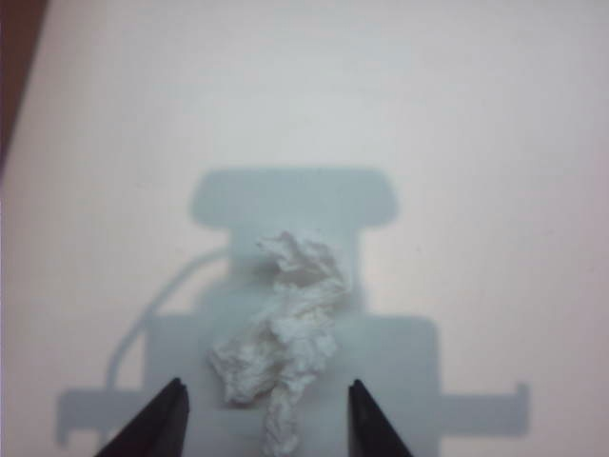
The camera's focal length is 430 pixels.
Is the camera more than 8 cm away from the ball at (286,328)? Yes.
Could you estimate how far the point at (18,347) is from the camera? Approximately 17.7 cm.
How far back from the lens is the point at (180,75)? Approximately 19.1 cm.
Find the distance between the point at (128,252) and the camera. Approximately 18.1 cm.
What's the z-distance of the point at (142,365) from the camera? Approximately 17.5 cm.
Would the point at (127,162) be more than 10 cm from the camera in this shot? Yes.
